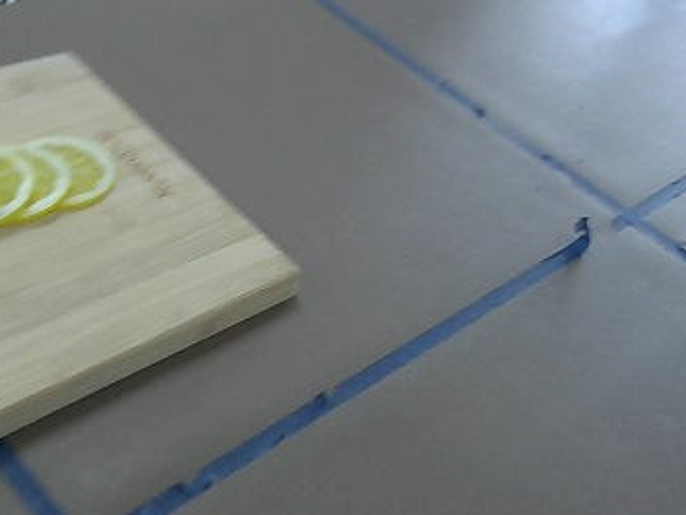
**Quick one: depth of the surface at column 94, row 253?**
0.489 metres

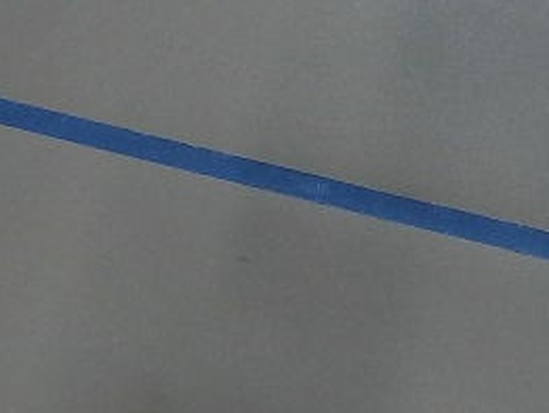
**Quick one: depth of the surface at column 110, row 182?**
0.376 metres

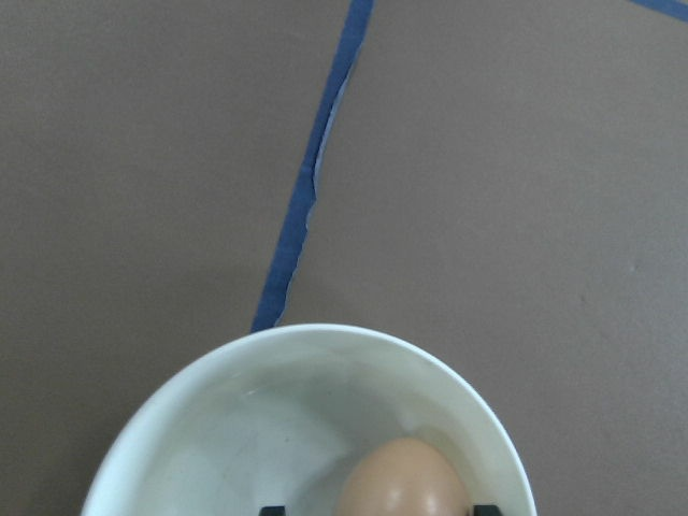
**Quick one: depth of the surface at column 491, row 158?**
0.212 metres

